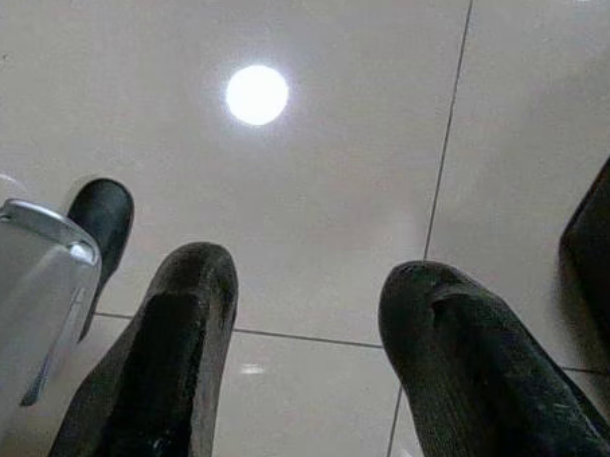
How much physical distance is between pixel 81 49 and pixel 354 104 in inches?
12.03

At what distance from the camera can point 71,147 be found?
0.57m

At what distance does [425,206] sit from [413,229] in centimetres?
3.0

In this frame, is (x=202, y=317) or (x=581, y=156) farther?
(x=581, y=156)

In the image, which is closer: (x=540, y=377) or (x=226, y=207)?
(x=540, y=377)

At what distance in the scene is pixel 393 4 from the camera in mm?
625

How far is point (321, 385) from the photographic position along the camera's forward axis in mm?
649

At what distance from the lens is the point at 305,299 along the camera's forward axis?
25.22 inches

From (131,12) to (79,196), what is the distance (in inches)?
8.07

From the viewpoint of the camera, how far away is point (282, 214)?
2.054ft

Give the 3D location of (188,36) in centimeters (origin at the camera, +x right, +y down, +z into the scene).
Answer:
(-12.7, -20.9, 58.8)

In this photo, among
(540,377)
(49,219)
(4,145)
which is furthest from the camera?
(4,145)

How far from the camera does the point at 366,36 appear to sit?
2.048 ft

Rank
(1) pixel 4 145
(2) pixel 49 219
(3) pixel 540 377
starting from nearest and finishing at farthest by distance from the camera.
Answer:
(3) pixel 540 377 < (2) pixel 49 219 < (1) pixel 4 145

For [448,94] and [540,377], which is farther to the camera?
[448,94]

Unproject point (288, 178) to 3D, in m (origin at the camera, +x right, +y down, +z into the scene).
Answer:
(-0.020, -0.058, 0.622)

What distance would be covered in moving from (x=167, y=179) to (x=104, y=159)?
0.07 meters

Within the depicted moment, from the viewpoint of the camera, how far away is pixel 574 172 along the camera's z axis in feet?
2.20

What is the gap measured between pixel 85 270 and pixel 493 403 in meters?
0.25

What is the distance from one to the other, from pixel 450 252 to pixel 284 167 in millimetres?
228

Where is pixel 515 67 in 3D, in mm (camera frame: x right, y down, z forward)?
(245, -188, 655)

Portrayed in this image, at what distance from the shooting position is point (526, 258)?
672 millimetres

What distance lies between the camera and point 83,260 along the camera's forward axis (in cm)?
26.9
